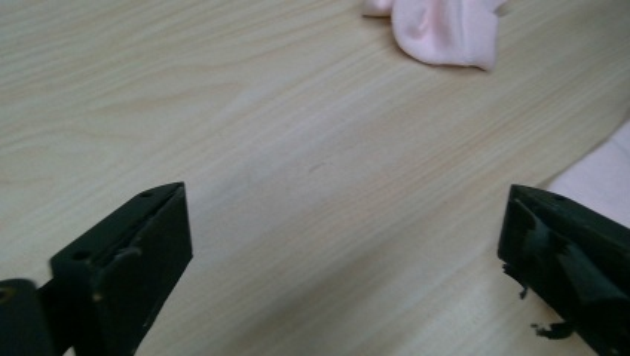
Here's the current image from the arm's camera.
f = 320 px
The spot at (349, 273) sits 0.136m from the camera.
The spot at (459, 159) sits 0.161m from the camera.
The spot at (395, 310) sits 0.132m from the camera.
The spot at (482, 114) sits 0.172m from the camera.
